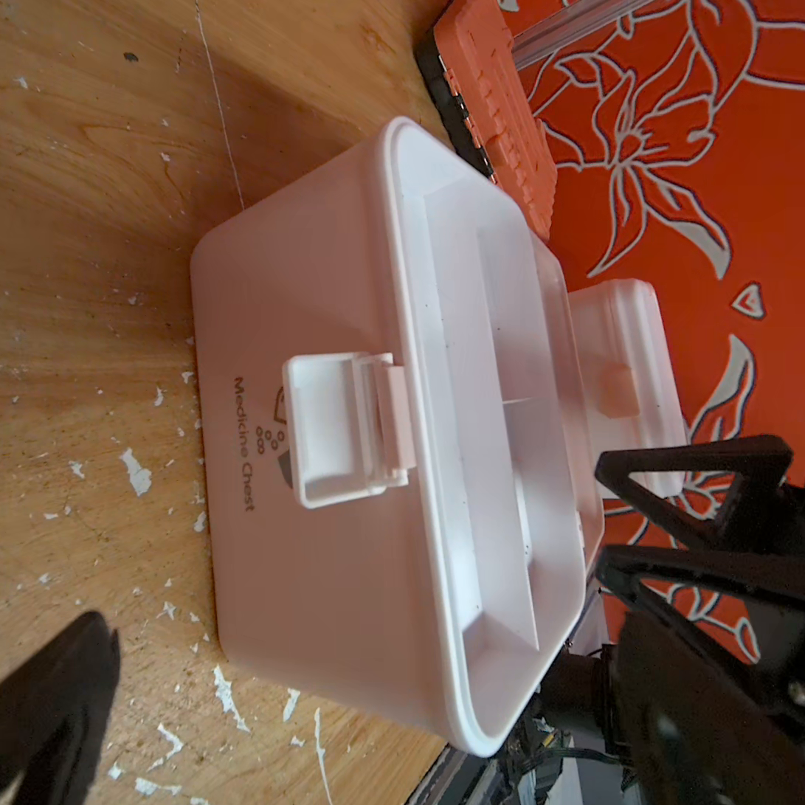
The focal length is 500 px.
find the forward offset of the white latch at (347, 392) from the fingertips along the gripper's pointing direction about 8.1 cm
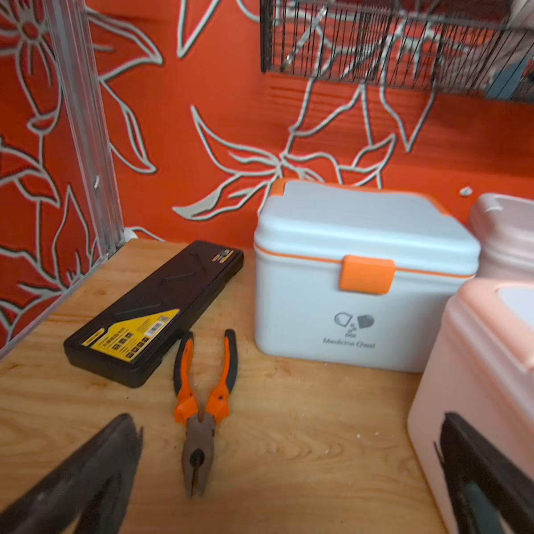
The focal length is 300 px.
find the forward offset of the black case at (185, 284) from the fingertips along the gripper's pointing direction about 27.5 cm
